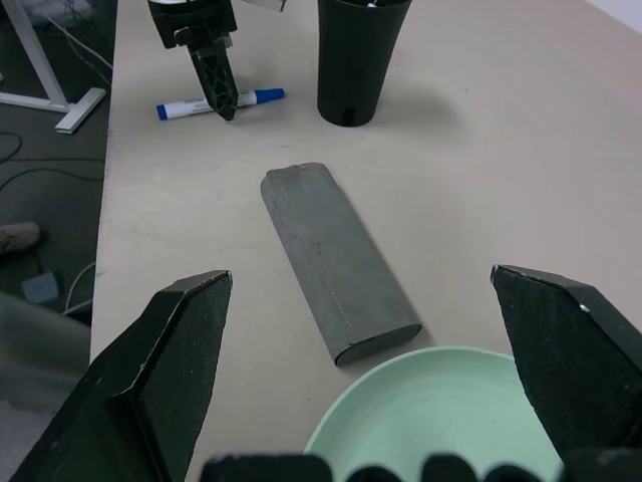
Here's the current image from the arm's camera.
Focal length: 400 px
Could you check which is nearer to the camera, the point at x=170, y=150 or the point at x=536, y=286?
Answer: the point at x=536, y=286
Less than 15 inches between the lens and the point at x=423, y=319?
Answer: yes
Let me know the depth of the point at x=375, y=137. Measure in inches.
Answer: 13.9 inches
how far away is the point at x=397, y=199 from the camera in this shot
Measure in inches.
Answer: 12.1 inches
If you stretched a string from the point at x=536, y=286 straight to the point at x=284, y=80, how long would it be, in inches?
Answer: 14.3 inches
Camera-to-point at x=170, y=127 range, in inches?
Answer: 13.4 inches
Tell me how far into the scene the point at x=284, y=80 sits, measured from the camera. Measure in inches.
Answer: 15.6 inches
